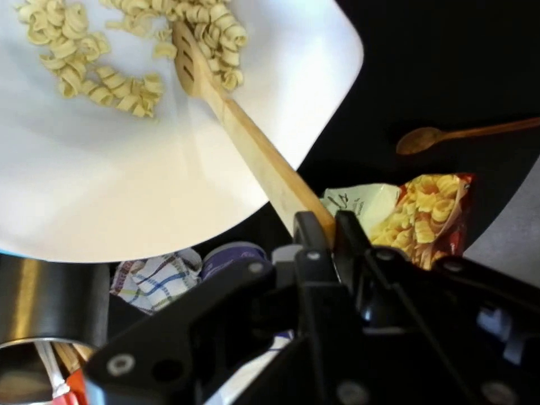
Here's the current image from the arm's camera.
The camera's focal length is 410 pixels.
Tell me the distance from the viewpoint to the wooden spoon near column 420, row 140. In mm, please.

553 mm

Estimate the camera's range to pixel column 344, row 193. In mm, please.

546 mm

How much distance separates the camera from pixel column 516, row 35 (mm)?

487 mm

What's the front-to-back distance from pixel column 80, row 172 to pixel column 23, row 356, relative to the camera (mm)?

122 mm

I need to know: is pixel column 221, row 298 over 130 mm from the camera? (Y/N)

N

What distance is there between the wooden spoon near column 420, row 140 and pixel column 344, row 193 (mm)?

122 mm

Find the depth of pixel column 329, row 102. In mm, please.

290 mm

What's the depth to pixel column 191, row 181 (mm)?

365 mm

